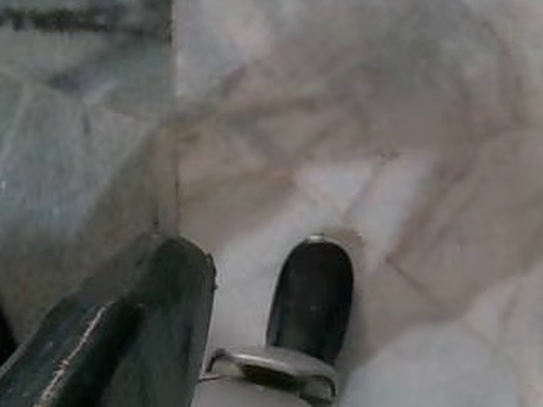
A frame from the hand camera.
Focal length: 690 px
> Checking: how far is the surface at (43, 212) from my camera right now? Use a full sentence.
Seen from the camera, the surface at (43, 212) lies at a depth of 68 cm.
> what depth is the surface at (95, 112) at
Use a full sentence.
Looking through the camera, the surface at (95, 112) is about 68 cm away.
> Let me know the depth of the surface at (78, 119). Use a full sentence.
The distance between the camera and the surface at (78, 119) comes out to 68 cm.
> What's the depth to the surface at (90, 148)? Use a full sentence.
The z-distance from the camera to the surface at (90, 148) is 68 cm.
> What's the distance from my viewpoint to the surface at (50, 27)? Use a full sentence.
The surface at (50, 27) is at a depth of 69 cm.
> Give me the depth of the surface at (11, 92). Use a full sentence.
The camera sees the surface at (11, 92) at a depth of 69 cm.
